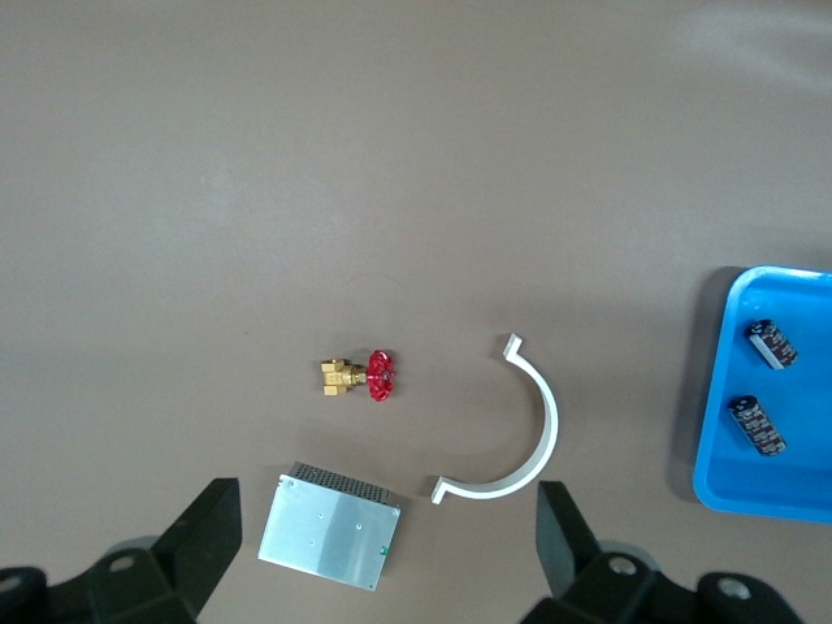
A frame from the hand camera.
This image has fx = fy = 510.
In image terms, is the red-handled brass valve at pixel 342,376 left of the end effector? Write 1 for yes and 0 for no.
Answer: 1
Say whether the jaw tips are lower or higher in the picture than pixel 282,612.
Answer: higher
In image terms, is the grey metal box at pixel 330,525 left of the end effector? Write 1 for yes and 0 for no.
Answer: 1
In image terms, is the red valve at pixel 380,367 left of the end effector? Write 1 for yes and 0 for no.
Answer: 1
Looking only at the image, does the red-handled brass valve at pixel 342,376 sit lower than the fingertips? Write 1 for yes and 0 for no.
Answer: 0
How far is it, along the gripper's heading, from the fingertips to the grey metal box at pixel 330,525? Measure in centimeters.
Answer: 34 centimeters
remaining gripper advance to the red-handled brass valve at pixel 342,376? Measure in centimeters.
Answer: 35 centimeters
